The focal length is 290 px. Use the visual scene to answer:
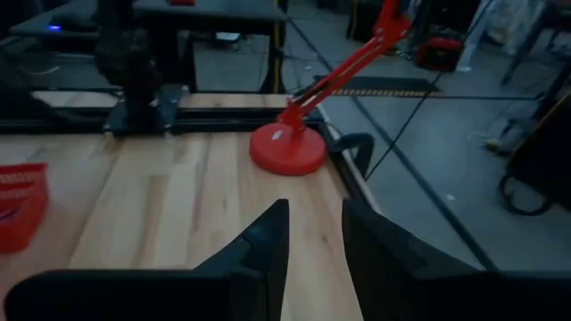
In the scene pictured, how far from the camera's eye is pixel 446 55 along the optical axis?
11.108 feet

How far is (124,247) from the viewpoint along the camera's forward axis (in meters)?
0.364

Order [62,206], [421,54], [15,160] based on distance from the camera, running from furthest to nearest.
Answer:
[421,54] → [15,160] → [62,206]

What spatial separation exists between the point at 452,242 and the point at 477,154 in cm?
103.7

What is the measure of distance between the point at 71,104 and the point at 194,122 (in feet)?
0.899

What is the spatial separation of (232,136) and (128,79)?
209mm

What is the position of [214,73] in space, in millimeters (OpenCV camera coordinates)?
(-751, -897, 2924)

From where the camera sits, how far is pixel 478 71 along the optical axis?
375.2 centimetres

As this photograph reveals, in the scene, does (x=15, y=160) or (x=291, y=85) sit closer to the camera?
(x=15, y=160)

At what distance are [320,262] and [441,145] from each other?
2196mm

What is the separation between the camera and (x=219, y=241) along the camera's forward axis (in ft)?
1.267

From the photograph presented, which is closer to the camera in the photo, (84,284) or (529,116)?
(84,284)

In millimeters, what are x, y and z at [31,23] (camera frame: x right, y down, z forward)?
(-741, -399, 825)

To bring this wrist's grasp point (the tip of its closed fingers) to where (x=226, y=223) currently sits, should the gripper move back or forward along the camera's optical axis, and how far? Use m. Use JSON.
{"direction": "forward", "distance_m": 0.303}

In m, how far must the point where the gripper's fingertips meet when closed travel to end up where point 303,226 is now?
0.322

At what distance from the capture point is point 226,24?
0.866 metres

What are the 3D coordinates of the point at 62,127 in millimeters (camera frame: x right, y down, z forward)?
(-426, -64, 536)

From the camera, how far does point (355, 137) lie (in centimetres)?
55.0

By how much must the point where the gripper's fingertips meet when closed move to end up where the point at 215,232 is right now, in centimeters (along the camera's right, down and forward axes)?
(-11.1, 7.8, 28.8)

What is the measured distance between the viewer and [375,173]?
1.880 meters

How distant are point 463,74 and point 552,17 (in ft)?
3.004

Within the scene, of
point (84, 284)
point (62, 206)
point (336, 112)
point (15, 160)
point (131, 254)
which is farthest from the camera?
point (336, 112)

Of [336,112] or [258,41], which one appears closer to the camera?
[336,112]

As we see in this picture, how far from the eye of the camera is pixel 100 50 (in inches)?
18.34

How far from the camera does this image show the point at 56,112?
1.739 ft

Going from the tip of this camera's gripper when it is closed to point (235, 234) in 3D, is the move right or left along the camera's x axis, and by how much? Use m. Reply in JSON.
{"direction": "left", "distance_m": 0.084}

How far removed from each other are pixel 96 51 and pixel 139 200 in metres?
0.258
